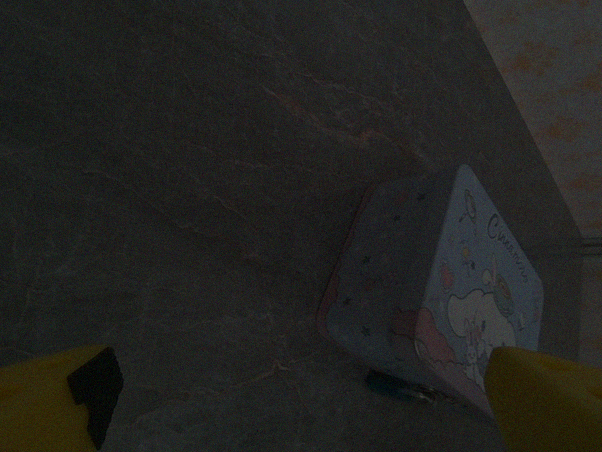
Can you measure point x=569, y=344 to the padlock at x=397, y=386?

roughly 54.2 centimetres

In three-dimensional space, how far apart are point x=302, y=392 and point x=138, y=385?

roughly 10.4 centimetres

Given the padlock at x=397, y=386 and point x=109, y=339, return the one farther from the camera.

the padlock at x=397, y=386

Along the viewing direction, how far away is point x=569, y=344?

roughly 61.8 centimetres

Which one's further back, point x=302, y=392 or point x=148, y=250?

point x=302, y=392

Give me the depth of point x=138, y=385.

roughly 16.6 centimetres

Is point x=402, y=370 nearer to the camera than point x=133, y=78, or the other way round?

point x=133, y=78

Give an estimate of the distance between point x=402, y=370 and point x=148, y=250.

roughly 16.6 centimetres

